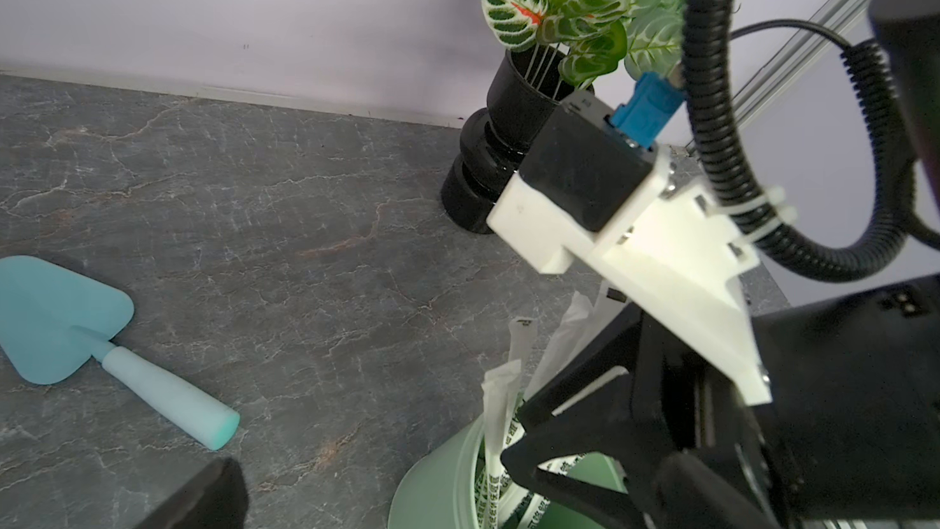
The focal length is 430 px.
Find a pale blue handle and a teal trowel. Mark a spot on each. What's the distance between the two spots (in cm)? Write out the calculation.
Pale blue handle: at (180, 401), depth ~ 28.8 cm
Teal trowel: at (53, 317), depth ~ 30.9 cm
Difference across the image ~ 11.5 cm
Depth difference = 30.9 - 28.8 = 2.1 cm
Distance = sqrt(difference across the image**2 + depth difference**2) = sqrt(11.5**2 + 2.1**2) = 11.7 cm
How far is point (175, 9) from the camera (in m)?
0.433
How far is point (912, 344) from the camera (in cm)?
9.9
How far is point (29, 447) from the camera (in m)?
0.272
